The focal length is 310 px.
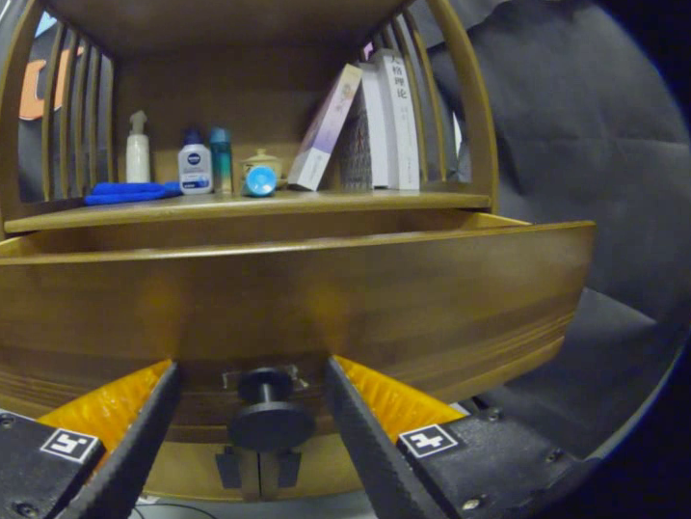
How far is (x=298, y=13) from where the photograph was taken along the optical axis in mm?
370

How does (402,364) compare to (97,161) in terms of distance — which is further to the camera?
(97,161)

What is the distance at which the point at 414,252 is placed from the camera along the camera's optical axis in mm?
149

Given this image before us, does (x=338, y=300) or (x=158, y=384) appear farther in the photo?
(x=338, y=300)

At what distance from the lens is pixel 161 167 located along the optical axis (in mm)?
497

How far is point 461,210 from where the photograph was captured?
0.330 meters

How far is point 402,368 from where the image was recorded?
0.579 feet

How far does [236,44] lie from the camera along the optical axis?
457 millimetres

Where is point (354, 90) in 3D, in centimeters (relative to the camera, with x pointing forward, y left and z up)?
(40.9, -3.3, 29.0)

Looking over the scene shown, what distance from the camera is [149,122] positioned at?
18.09 inches

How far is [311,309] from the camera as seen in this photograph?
0.467 feet

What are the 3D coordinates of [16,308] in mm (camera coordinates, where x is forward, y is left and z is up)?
(91, 167, -36)

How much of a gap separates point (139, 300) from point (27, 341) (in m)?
0.091

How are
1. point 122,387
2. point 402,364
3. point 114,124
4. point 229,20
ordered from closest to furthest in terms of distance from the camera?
point 122,387 → point 402,364 → point 229,20 → point 114,124

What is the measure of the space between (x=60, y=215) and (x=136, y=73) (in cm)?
45.5

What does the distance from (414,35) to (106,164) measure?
0.602 m

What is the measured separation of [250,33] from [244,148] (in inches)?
11.05
